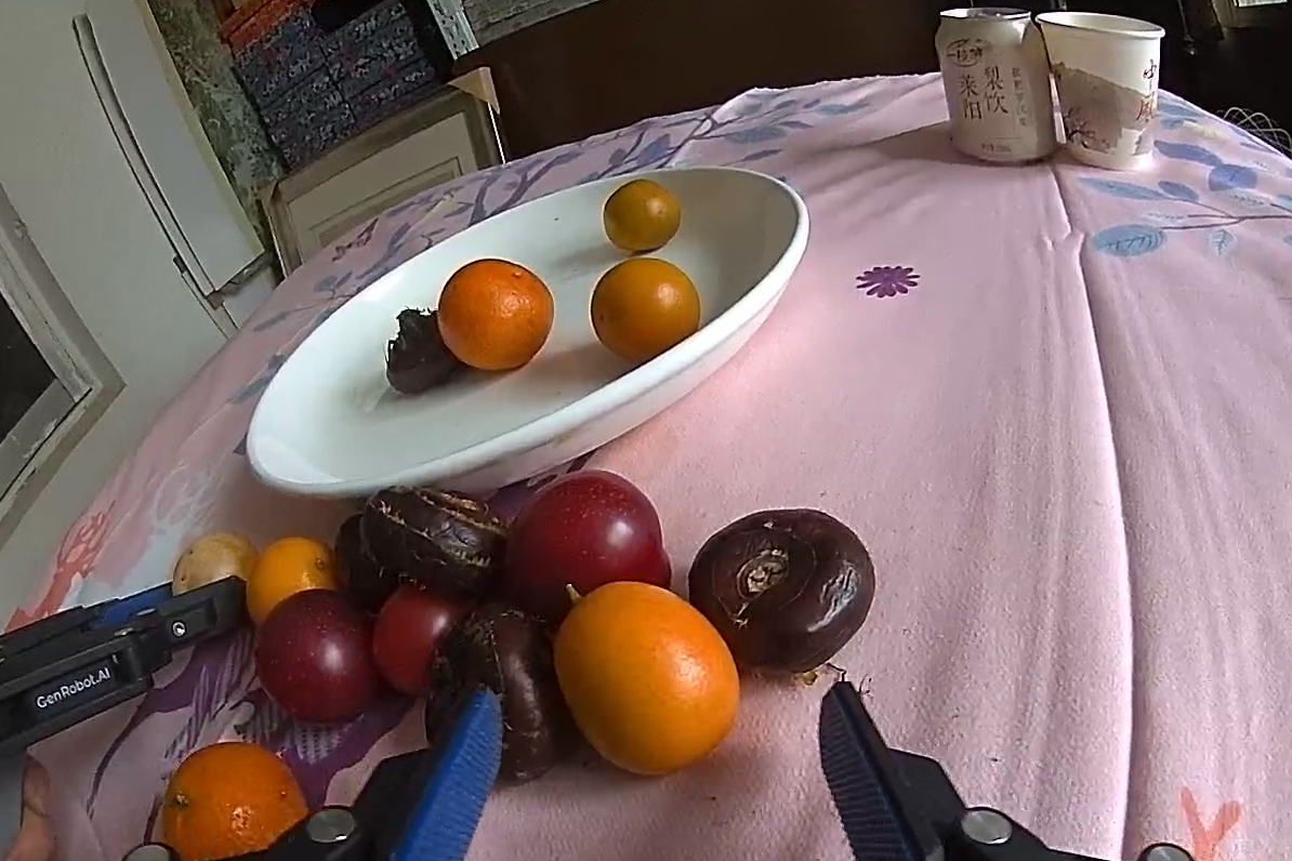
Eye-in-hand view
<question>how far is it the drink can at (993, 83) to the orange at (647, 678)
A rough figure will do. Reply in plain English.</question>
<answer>The drink can and the orange sit about 347 mm from each other.</answer>
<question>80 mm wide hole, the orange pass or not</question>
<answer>Yes</answer>
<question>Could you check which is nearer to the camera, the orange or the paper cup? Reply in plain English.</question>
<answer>For the orange versus the paper cup, closer to the camera is the orange.</answer>
